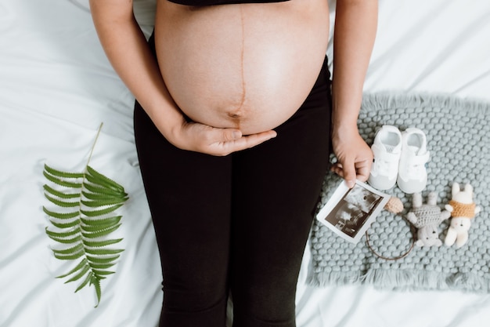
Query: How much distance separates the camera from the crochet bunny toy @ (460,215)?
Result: I'd estimate 105.7 cm.
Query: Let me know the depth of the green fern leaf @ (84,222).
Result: 106.5 cm, roughly.
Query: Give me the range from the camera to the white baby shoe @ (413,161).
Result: I'd estimate 105.5 cm.
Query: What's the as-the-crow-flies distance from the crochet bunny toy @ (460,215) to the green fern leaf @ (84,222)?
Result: ~63.6 cm
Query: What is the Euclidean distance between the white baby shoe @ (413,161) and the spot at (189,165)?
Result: Close to 38.2 cm.
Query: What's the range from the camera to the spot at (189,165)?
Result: Depth: 95.2 cm.
